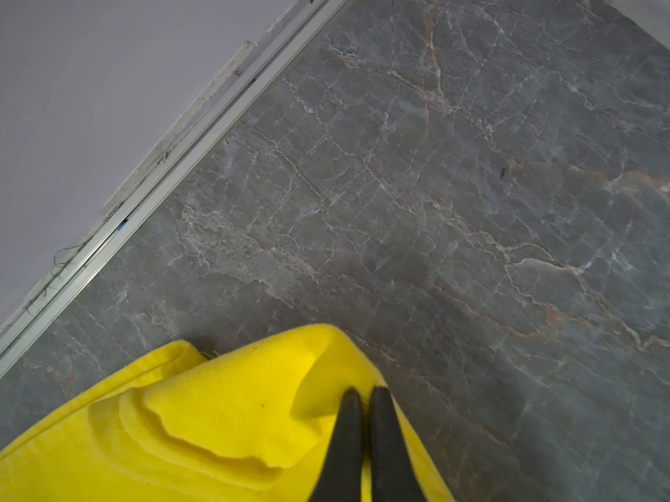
[INFO] the surface at (x=209, y=479) camera distance (m): 0.162
[INFO] distance from the surface at (x=573, y=55) to the surface at (x=519, y=278) (m): 0.132
[INFO] Euclidean the surface at (x=209, y=479)–the surface at (x=595, y=37) (m): 0.328
[INFO] the surface at (x=94, y=243) depth (m): 0.270
[INFO] real distance the surface at (x=94, y=243) to the surface at (x=485, y=223) (m): 0.321
[INFO] depth of the surface at (x=284, y=86) (m): 0.192
